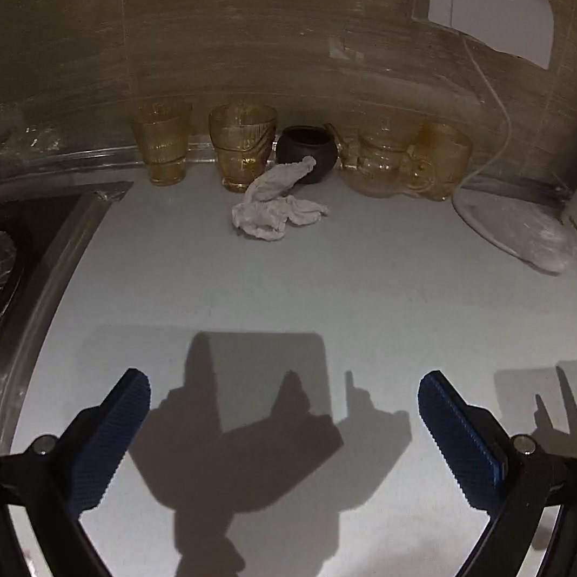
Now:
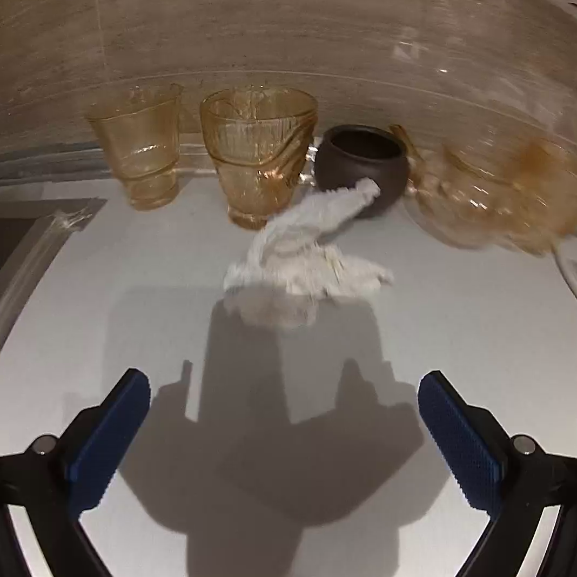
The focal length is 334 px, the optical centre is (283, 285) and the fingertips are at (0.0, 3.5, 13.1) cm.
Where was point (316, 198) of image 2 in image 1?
[280, 166]
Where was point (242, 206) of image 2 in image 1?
[233, 178]
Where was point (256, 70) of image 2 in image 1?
[237, 92]
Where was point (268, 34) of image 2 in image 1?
[243, 69]
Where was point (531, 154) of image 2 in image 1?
[423, 132]
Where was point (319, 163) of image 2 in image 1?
[279, 150]
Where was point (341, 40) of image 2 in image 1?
[290, 72]
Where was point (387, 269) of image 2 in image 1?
[324, 206]
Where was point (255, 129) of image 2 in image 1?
[242, 131]
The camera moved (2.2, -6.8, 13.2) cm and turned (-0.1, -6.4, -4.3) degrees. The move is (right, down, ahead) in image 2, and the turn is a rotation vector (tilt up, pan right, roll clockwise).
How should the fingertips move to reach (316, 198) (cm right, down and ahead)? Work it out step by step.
Match in image 1: (280, 166)
Lens distortion: too large to triangulate
Depth ≈ 17.3 cm
Right of the camera ≈ 1.8 cm
Down from the camera ≈ -4.7 cm
From the fingertips = (right, down, depth) − fingertips = (1.8, -4.7, 17.3) − (0.0, 3.5, 13.1) = (1.8, -8.2, 4.2) cm
Between the fingers? no
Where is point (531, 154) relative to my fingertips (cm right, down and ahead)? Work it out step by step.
Match in image 1: (423, 132)
Lens distortion: too large to triangulate
Depth ≈ 19.8 cm
Right of the camera ≈ 20.1 cm
Down from the camera ≈ -10.6 cm
From the fingertips = (right, down, depth) − fingertips = (20.1, -10.6, 19.8) − (0.0, 3.5, 13.1) = (20.1, -14.1, 6.7) cm
Between the fingers? no
